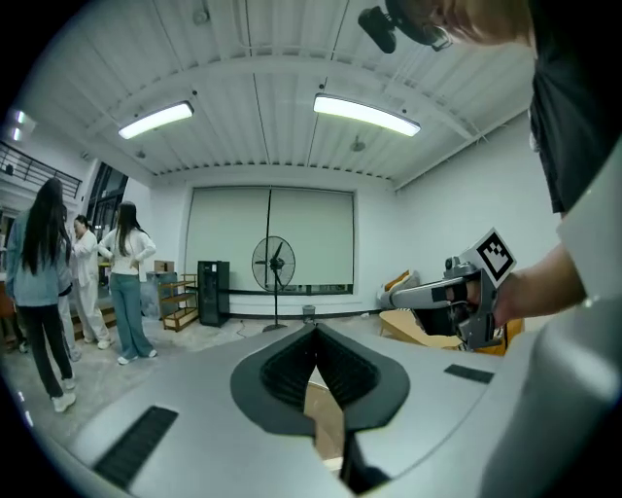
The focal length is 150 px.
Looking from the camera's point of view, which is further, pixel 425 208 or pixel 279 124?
pixel 425 208

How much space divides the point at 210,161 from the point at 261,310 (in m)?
2.999

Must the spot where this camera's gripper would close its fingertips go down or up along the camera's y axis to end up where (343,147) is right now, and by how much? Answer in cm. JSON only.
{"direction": "up", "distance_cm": 171.0}

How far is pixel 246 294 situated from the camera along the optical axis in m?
2.656

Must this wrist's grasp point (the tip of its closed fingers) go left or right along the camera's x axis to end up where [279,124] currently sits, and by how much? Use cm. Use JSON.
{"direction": "left", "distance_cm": 45.6}

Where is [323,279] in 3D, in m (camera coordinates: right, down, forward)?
(0.205, 0.586, 2.842)

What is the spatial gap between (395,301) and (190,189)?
377.6 cm

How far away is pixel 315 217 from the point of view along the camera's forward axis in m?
2.908

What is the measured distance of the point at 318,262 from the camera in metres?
2.850

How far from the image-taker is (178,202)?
2.306 metres

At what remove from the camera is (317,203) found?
293.4 cm

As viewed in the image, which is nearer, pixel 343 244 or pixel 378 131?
pixel 378 131

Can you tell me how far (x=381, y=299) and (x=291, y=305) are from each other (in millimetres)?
1592

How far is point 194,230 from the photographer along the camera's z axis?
2.531 metres

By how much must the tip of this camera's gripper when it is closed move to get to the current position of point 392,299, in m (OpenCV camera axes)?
(0.131, 0.033, 0.121)

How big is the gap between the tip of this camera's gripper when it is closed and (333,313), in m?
2.796

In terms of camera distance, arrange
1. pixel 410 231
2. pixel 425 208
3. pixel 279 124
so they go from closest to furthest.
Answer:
pixel 279 124 < pixel 425 208 < pixel 410 231

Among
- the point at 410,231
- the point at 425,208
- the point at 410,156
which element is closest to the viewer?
the point at 410,156

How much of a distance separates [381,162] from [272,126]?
6.493ft

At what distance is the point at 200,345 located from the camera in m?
1.374

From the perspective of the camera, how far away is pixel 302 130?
5.696ft

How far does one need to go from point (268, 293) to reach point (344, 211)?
2.276m

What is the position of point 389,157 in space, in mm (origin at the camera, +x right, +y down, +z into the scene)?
(1349, -1639, 2166)

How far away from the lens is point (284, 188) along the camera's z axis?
2842 mm

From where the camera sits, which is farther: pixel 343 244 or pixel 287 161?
pixel 343 244

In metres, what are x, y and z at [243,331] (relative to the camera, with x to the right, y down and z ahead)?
(-1.056, 1.242, 1.953)

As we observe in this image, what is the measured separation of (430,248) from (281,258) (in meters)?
2.552
